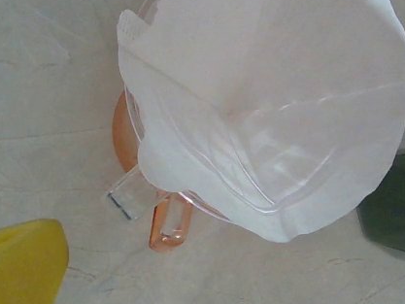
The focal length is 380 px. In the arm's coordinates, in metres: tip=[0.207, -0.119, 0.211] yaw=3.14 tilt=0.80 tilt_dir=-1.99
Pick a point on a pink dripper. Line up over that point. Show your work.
Pink dripper: at (167, 226)
Spot straight below the gripper: (160, 215)
Offset right in the image ≈ 0.006 m
Offset up in the image ≈ -0.006 m
Image right, in the arm's axes = (cos(yaw), sin(yaw)) = (cos(3.14), sin(3.14)) = (-1.000, 0.002)
Image up, in the arm's axes = (-sin(yaw), cos(yaw)) = (-0.002, -1.000)
Move = offset right × image right + offset up × image up = 0.006 × (-1.000, 0.002) + (-0.006) × (-0.002, -1.000) = (-0.006, 0.006) m
New position = tip + move = (0.207, -0.119) + (-0.006, 0.006) = (0.201, -0.113) m
Distance to move = √((-0.006)² + 0.006²) = 0.008 m
Lined up before moving (within 0.02 m)? 0.008 < 0.02, so yes
